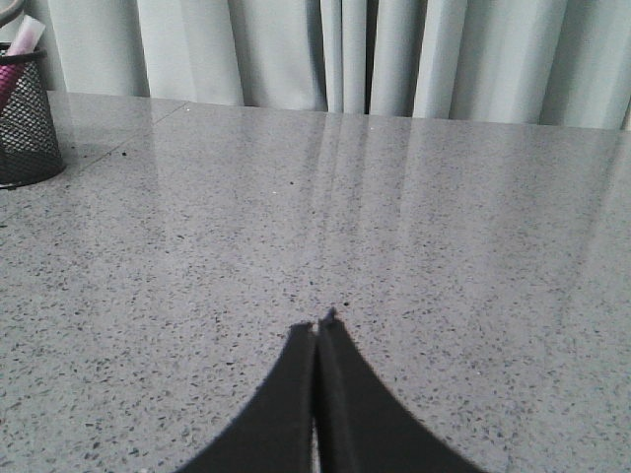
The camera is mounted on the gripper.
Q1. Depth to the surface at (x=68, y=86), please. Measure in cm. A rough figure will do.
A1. 67 cm

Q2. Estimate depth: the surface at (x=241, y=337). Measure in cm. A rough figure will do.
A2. 24 cm

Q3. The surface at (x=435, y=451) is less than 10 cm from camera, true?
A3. yes

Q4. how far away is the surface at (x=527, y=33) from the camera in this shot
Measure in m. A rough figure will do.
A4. 0.58 m

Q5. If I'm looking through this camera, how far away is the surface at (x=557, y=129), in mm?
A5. 603 mm

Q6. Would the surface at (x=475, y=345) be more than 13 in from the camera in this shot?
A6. no

